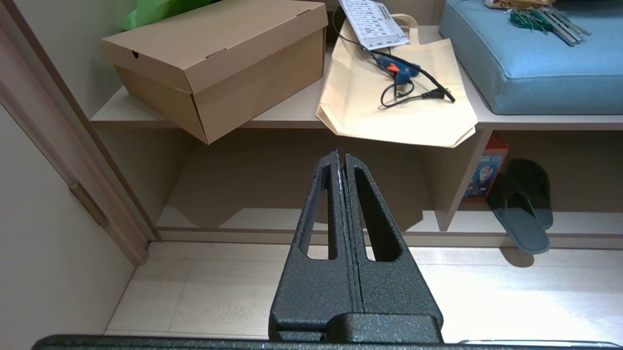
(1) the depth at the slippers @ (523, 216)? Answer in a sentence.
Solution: From where the picture was taken, the slippers @ (523, 216) are about 86 cm away.
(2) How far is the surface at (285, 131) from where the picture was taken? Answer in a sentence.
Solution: As far as I can tell, the surface at (285, 131) is 116 cm from the camera.
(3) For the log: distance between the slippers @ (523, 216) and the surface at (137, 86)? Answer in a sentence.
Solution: The distance from the slippers @ (523, 216) to the surface at (137, 86) is 100 cm.
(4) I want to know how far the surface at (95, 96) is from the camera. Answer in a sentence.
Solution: Seen from the camera, the surface at (95, 96) lies at a depth of 66 cm.
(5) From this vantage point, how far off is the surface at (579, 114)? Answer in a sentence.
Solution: Looking through the camera, the surface at (579, 114) is about 61 cm away.
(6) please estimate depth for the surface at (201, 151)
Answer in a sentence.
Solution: The picture puts the surface at (201, 151) at a depth of 110 cm.
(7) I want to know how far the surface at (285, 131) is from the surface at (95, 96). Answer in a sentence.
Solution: The surface at (285, 131) and the surface at (95, 96) sit about 62 cm from each other.
